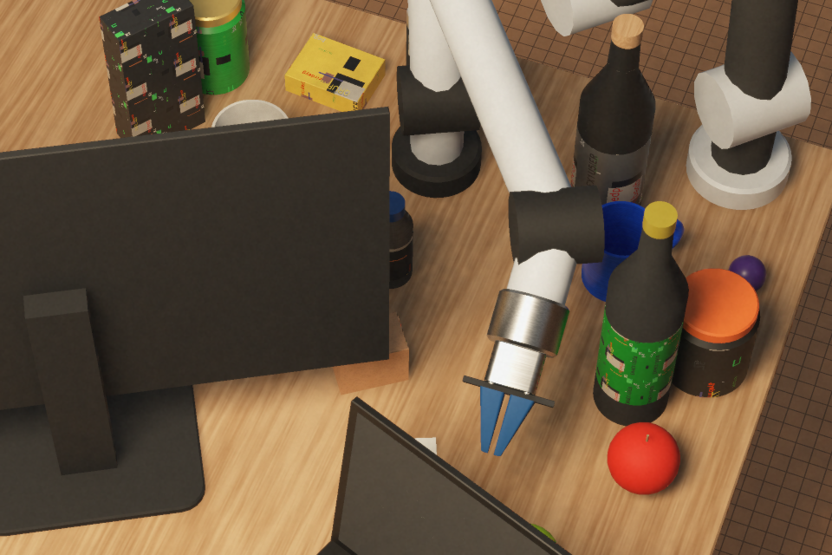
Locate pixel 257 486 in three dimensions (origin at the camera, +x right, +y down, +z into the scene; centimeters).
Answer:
(-15.5, 20.4, 218.2)

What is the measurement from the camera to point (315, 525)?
2157 millimetres

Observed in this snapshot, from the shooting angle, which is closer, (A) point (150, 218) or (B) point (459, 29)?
(A) point (150, 218)

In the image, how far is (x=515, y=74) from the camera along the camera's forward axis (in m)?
2.136

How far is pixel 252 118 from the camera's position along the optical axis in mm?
2359

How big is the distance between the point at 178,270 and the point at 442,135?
450 mm

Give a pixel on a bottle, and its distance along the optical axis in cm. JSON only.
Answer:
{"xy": [615, 120], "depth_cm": 220.1}

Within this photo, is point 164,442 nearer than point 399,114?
Yes

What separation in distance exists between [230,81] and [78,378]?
52.3 centimetres

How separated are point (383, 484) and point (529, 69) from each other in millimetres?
656

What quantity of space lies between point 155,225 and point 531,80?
691mm

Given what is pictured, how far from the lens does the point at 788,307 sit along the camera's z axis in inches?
91.10

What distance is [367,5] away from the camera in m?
3.445

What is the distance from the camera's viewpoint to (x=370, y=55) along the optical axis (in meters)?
2.471

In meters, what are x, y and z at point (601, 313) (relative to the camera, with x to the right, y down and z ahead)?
(0.191, 0.037, 2.307)

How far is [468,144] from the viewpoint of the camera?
7.840 ft

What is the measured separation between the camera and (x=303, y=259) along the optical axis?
1997 mm

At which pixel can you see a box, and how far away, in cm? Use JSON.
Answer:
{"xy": [334, 74], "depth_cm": 245.4}

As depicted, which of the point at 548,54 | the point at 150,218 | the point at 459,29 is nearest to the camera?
the point at 150,218
